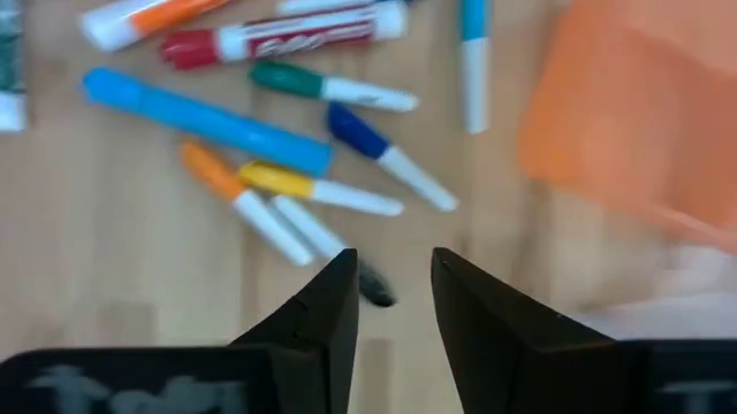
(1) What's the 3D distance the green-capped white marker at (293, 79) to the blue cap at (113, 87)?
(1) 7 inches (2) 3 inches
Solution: (2) 3 inches
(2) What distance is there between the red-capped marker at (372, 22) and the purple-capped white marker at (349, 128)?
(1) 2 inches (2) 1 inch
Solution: (1) 2 inches
